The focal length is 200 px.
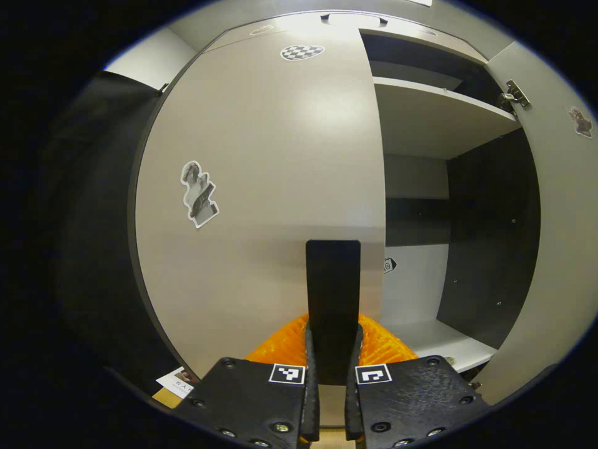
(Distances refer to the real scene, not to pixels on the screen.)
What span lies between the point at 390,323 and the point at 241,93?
20.98 inches

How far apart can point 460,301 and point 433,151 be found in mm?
357

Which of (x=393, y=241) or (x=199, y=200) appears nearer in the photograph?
(x=199, y=200)

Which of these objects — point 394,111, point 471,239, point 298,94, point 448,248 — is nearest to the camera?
point 298,94

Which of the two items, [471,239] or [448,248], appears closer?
[471,239]

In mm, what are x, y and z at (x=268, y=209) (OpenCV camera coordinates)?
(-24, -14, 156)

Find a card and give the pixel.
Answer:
[178,381]

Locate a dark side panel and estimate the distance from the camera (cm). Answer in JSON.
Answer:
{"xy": [493, 237], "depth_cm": 20.2}

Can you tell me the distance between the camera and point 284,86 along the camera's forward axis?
155mm

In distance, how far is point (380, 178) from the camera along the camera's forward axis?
146 millimetres

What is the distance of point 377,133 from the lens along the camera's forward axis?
0.483ft

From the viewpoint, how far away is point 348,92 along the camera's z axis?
0.487ft

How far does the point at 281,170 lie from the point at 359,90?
0.121 meters

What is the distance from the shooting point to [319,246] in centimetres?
11.5

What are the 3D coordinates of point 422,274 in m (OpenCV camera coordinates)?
(0.264, 0.126, 0.361)

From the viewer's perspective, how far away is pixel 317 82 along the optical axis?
0.151 meters

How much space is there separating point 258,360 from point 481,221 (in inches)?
14.79

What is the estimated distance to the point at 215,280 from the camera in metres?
0.161

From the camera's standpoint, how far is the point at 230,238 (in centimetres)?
15.9
